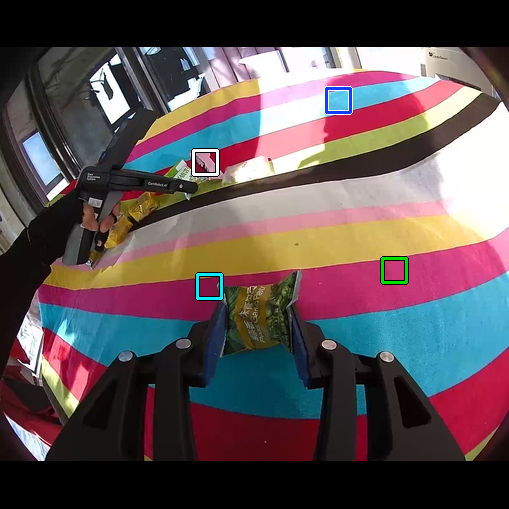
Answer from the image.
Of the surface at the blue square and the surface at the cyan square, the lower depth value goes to the surface at the cyan square.
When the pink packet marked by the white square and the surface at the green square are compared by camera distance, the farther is the pink packet marked by the white square.
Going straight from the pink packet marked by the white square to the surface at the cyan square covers 0.253m.
